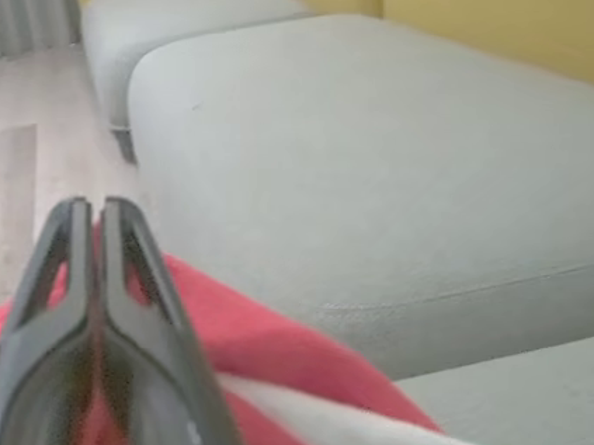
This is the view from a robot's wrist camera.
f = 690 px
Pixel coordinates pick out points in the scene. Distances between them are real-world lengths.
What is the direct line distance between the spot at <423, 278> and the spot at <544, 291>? 9.4 centimetres
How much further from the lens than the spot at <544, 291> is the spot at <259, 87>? 42.0 centimetres
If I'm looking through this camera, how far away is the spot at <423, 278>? 62.6 centimetres
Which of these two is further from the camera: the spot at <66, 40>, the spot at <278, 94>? the spot at <66, 40>
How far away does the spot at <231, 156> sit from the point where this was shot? 87.0 centimetres
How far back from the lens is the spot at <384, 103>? 92.9 centimetres
